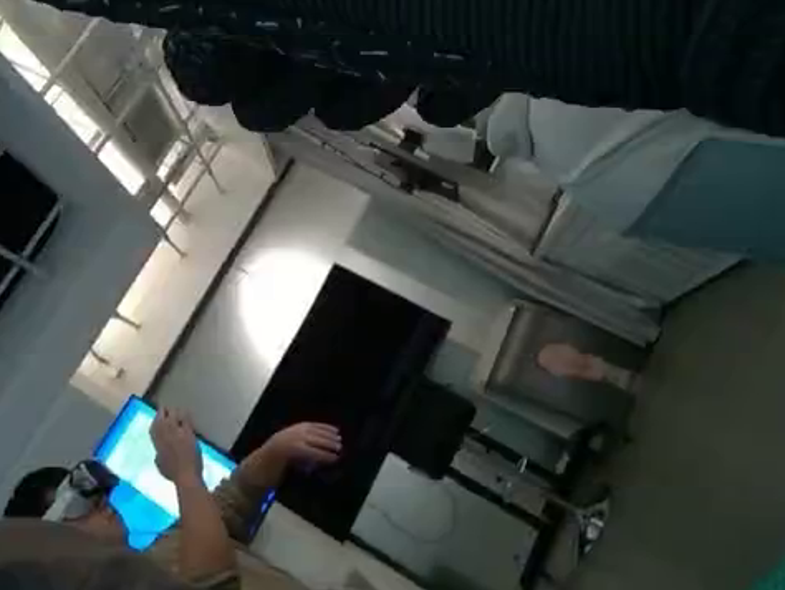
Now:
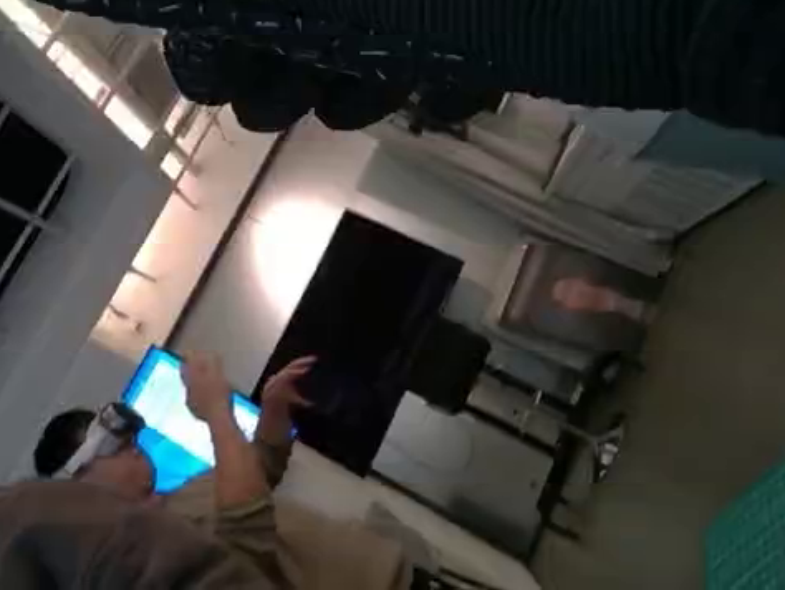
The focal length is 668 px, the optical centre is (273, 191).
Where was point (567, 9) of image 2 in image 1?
on the gripper
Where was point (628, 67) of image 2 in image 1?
on the gripper
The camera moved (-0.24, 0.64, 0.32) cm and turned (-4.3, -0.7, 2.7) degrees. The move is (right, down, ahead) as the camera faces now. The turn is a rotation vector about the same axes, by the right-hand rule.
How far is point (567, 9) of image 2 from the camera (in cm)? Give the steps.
In image 1: it moves with the camera, so can't triangulate
Depth ≈ 6.2 cm
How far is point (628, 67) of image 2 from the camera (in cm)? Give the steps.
In image 1: it moves with the camera, so can't triangulate
Depth ≈ 6.2 cm
